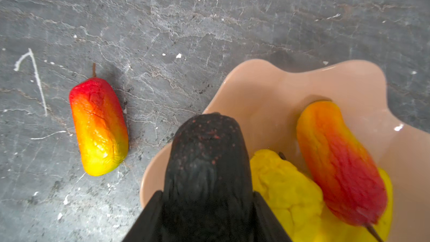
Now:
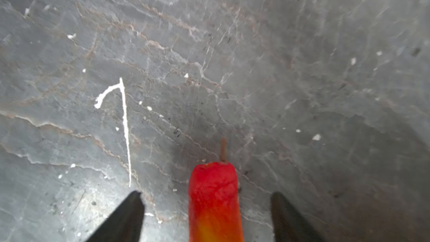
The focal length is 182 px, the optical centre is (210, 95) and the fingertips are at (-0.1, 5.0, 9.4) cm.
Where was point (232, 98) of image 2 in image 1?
[110, 43]
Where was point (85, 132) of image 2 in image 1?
[10, 88]
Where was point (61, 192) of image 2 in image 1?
[0, 128]
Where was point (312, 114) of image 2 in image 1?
[172, 41]
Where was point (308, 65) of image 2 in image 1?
[164, 8]
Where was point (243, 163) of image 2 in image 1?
[125, 84]
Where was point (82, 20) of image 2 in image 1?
out of view
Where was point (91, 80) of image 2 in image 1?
[9, 54]
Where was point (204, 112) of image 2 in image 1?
[92, 57]
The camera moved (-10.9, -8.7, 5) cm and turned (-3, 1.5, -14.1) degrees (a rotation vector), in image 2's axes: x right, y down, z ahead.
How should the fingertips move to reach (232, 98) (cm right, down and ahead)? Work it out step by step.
Match in image 1: (110, 43)
Lens distortion: small
Corrected for the turn = (110, 43) rotated by (3, -1.5, 14.1) degrees = (119, 7)
Shift in x = 119 − 232 = -113 px
Pixels from centre = 119 − 210 = -91 px
Depth = (focal length × move right − pixels from centre × move ahead) / shift = (182 × (-10.9) − (-91) × 5) / (-113) = (-1983.8 − (-455)) / (-113) = -1528.8 / (-113) = 13.5 cm
Right of the camera = (x − centre x) × depth / focal length = (232 − 210) × 13.5 / 182 = 1.6 cm
Down from the camera = (y − centre y) × depth / focal length = (98 − 95) × 13.5 / 182 = 0.2 cm
Offset = (right, down, depth) − fingertips = (1.6, 0.2, 13.5) − (-0.1, 5.0, 9.4) = (1.7, -4.8, 4.1) cm
If I closed now, would that point be between the fingertips? no
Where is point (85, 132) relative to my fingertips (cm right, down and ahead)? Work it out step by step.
Match in image 1: (10, 88)
Lens distortion: small
Corrected for the turn = (10, 88) rotated by (3, -1.5, 14.1) degrees = (6, 27)
Shift in y = 27 − 132 = -105 px
Pixels from centre = 27 − 95 = -68 px
Depth = (focal length × move down − pixels from centre × move ahead) / shift = (182 × (-8.7) − (-68) × 5) / (-105) = (-1583.4 − (-340)) / (-105) = -1243.4 / (-105) = 11.8 cm
Right of the camera = (x − centre x) × depth / focal length = (85 − 210) × 11.8 / 182 = -8.1 cm
Down from the camera = (y − centre y) × depth / focal length = (132 − 95) × 11.8 / 182 = 2.4 cm
Offset = (right, down, depth) − fingertips = (-8.1, 2.4, 11.8) − (-0.1, 5.0, 9.4) = (-8.0, -2.6, 2.4) cm
If I closed now, would that point be between the fingertips? no
